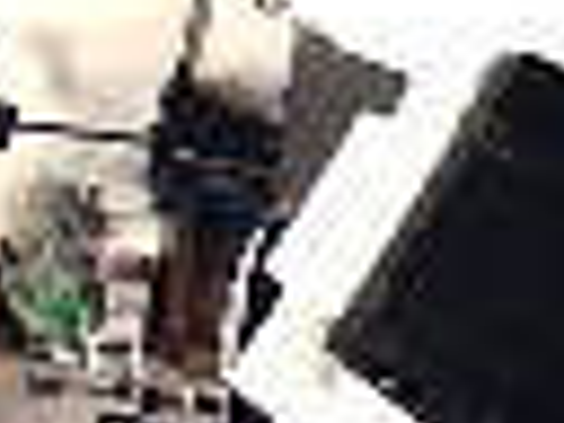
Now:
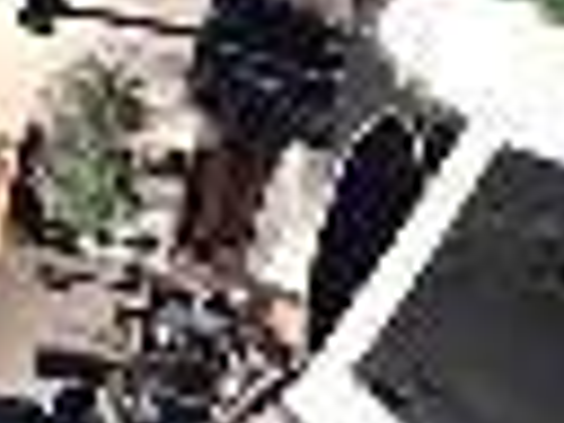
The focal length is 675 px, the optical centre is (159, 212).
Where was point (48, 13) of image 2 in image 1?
[5, 129]
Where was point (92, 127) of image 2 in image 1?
[58, 238]
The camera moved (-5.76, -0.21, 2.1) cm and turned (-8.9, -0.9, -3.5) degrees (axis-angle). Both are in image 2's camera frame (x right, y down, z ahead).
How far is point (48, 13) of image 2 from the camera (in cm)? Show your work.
In image 1: (5, 129)
Lens distortion: too large to triangulate
Depth by eye: about 121.8 cm
